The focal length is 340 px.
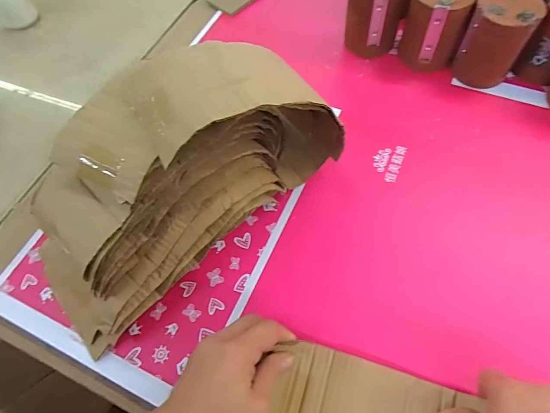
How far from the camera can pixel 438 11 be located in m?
0.418

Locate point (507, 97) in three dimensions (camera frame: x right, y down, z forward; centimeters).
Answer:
(33.0, -15.5, 46.7)

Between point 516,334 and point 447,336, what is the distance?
0.066m

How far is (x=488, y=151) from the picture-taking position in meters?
0.427

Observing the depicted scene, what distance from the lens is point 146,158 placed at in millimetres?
302

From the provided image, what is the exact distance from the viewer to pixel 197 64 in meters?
0.316

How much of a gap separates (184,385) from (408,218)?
301 mm

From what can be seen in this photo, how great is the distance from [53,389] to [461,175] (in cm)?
68.9

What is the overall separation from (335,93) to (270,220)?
0.218m

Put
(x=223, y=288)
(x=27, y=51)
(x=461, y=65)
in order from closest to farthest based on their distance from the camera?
(x=223, y=288), (x=461, y=65), (x=27, y=51)

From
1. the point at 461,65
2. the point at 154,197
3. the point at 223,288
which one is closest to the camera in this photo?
the point at 154,197

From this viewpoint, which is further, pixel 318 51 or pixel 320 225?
pixel 318 51

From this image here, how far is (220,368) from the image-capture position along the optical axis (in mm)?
265

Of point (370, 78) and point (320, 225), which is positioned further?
point (370, 78)

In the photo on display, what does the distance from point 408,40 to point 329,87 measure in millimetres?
129

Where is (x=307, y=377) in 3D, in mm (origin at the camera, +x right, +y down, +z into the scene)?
(32, 164, 325)

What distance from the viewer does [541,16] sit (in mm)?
388

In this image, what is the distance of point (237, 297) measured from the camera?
0.384 metres

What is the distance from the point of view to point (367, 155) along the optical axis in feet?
1.451

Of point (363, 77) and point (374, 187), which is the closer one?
point (374, 187)

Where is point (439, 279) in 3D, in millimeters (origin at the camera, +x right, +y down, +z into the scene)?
(192, 85, 386)

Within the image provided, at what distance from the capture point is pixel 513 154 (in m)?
0.420

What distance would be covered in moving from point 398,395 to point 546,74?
1.510 ft
